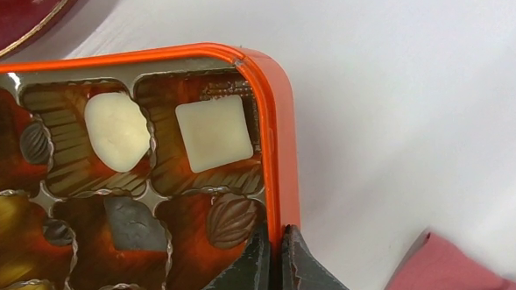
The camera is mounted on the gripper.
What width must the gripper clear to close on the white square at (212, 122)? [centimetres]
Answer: 2.7 cm.
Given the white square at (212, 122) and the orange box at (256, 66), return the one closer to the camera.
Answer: The orange box.
